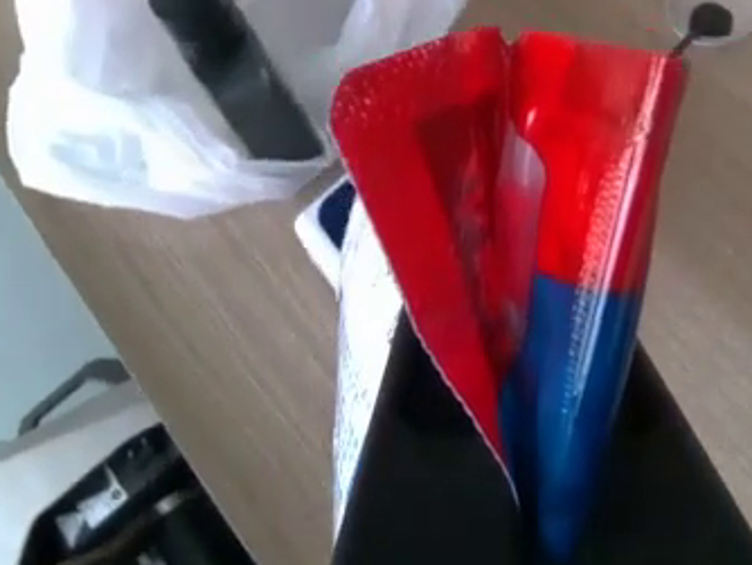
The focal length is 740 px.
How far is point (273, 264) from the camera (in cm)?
42.3
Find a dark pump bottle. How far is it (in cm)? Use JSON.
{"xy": [201, 19], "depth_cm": 33.0}
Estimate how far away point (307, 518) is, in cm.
37.5
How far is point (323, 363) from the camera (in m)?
0.400
